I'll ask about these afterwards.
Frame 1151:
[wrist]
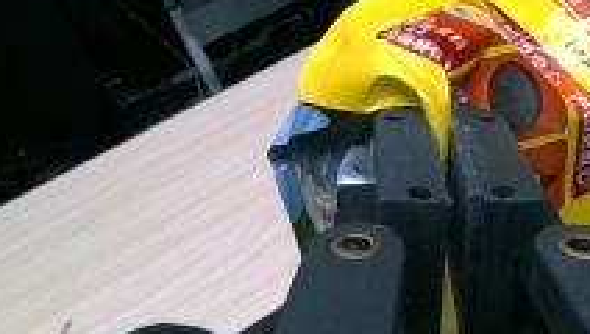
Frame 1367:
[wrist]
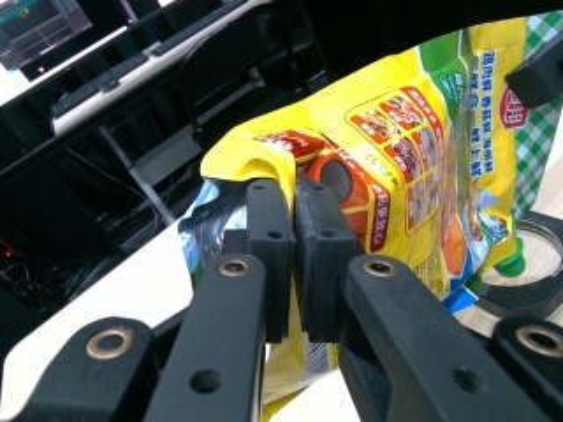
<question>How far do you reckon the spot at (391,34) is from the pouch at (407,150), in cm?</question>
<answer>148</answer>
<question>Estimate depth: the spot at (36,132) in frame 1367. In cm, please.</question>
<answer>155</answer>
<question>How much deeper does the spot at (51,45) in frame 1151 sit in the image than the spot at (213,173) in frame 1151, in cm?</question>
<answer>117</answer>
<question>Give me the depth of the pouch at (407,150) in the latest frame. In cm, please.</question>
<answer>15</answer>
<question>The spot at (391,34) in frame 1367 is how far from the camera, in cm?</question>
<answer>144</answer>
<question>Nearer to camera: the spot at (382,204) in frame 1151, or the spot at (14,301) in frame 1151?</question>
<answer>spot at (382,204) in frame 1151</answer>
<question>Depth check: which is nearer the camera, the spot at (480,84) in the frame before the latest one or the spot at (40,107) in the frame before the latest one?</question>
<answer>spot at (480,84) in the frame before the latest one</answer>
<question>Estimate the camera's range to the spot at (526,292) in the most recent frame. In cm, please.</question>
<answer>21</answer>
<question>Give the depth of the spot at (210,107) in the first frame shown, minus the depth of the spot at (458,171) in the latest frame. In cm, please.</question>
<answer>41</answer>
